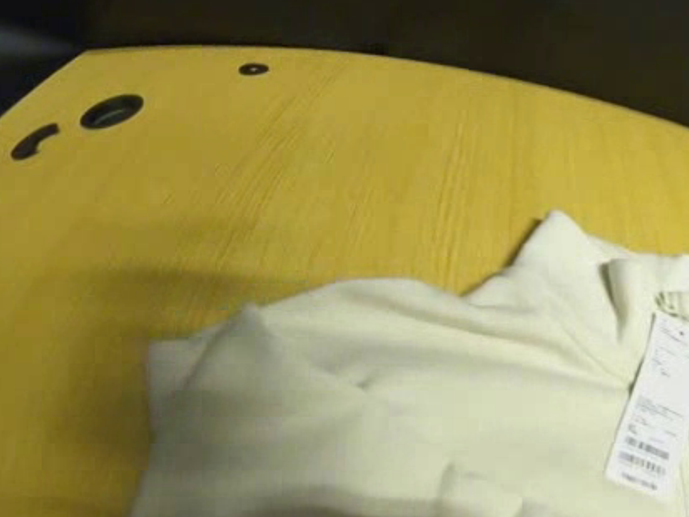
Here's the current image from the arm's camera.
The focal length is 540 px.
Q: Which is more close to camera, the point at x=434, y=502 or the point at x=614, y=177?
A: the point at x=434, y=502
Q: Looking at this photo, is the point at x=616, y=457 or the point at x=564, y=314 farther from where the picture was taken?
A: the point at x=564, y=314
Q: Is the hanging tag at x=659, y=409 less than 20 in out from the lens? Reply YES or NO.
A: YES
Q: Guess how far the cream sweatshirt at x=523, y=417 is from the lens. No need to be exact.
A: 9 in
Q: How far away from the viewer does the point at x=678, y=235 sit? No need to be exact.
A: 13 in
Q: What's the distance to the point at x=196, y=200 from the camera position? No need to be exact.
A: 13 in
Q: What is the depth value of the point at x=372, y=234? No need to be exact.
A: 13 in
